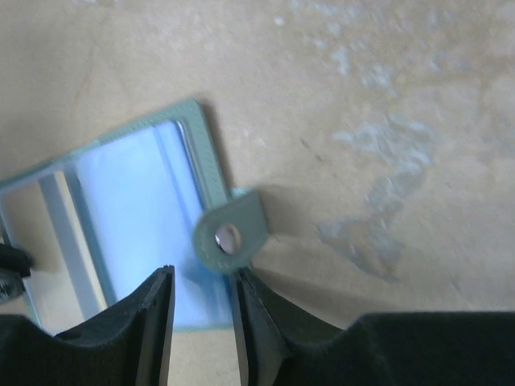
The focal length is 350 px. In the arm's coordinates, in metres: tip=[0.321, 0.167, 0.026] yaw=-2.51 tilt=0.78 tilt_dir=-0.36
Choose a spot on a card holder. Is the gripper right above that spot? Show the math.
Card holder: at (120, 211)
Spot straight below the gripper: (212, 276)
Offset right in the picture ≈ -0.049 m
Offset up in the picture ≈ 0.027 m
Picture right, in the arm's axes = (cos(yaw), sin(yaw)) = (cos(-2.51), sin(-2.51)) = (-0.807, -0.590)
Picture up, in the arm's axes = (-sin(yaw), cos(yaw)) = (0.590, -0.807)
Move = offset right × picture right + offset up × picture up = -0.049 × (-0.807, -0.590) + 0.027 × (0.590, -0.807) = (0.055, 0.007) m
Target = tip + move = (0.321, 0.167) + (0.055, 0.007) = (0.376, 0.174) m
Length of the move = √(0.055² + 0.007²) = 0.055 m
Lined up (within 0.02 m)? 0.055 ≥ 0.02, so no
